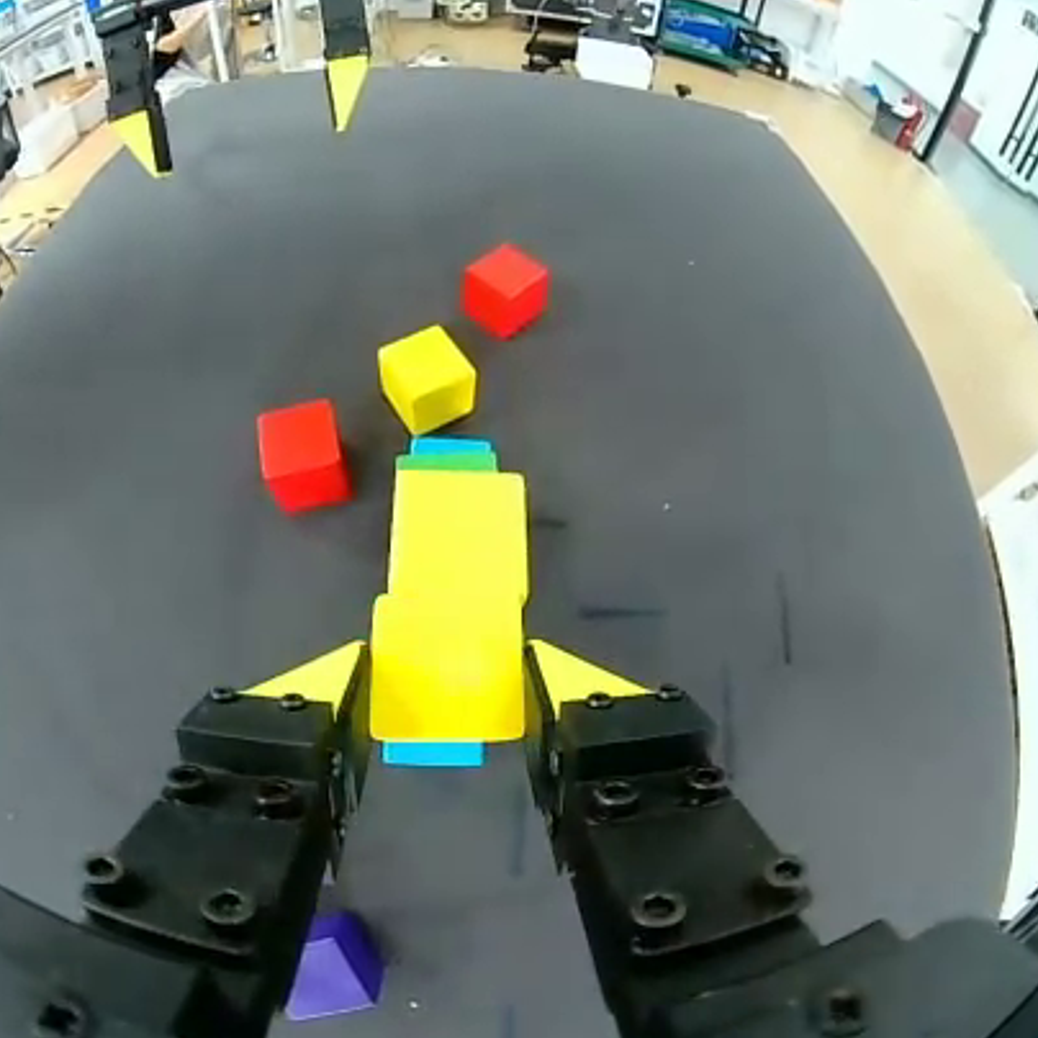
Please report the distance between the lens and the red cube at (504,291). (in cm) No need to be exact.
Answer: 24 cm
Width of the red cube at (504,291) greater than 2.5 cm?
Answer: yes
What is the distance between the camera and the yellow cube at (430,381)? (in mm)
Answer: 215 mm
